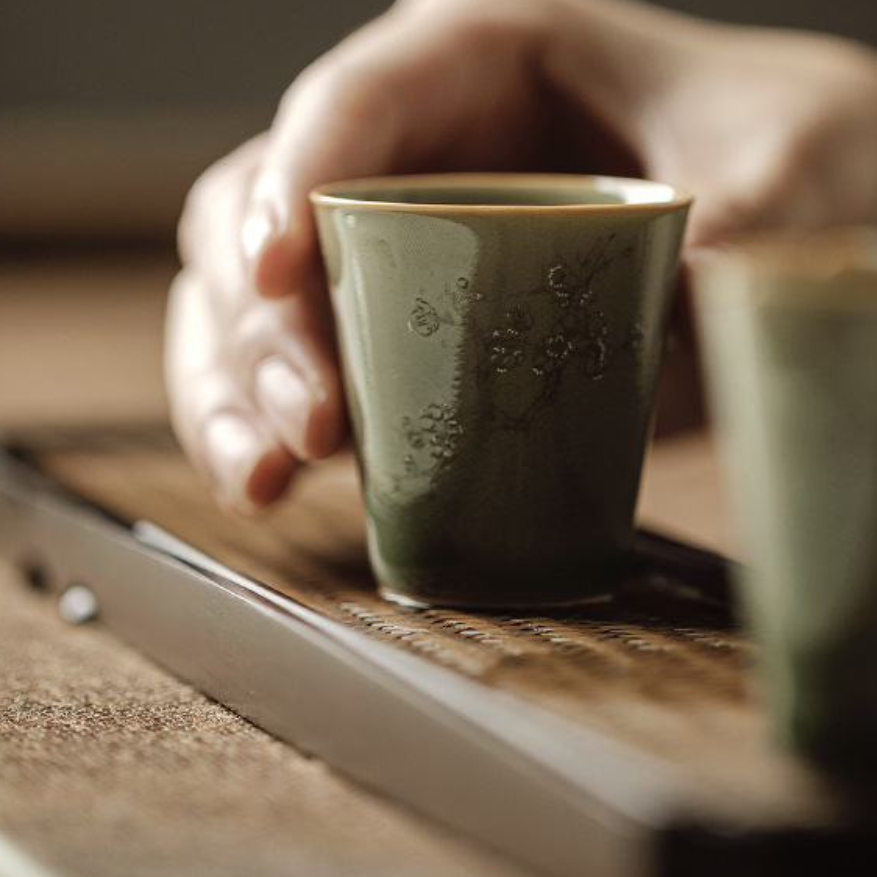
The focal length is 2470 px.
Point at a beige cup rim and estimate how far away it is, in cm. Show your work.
Location: (497, 181)
Edge pixels: (309, 194), (690, 197)
Apparent size = √((690 - 309)² + (197 - 194)²) = 381 px
True size ≈ 5.9 cm
Depth = focal length · true size / apparent size = 2470 · 5.9 / 381 = 38.2 cm
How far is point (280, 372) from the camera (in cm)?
41.6
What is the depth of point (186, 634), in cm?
37.0
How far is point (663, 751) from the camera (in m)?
0.298
